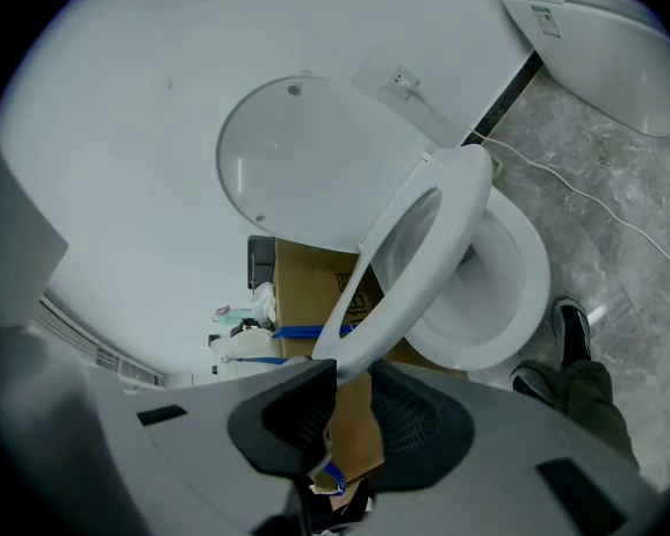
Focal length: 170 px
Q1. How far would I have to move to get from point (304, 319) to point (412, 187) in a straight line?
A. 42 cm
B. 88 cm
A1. A

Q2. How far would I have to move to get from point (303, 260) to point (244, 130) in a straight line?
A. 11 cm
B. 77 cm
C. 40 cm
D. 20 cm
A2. C

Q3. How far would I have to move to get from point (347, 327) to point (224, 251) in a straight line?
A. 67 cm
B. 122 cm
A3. A

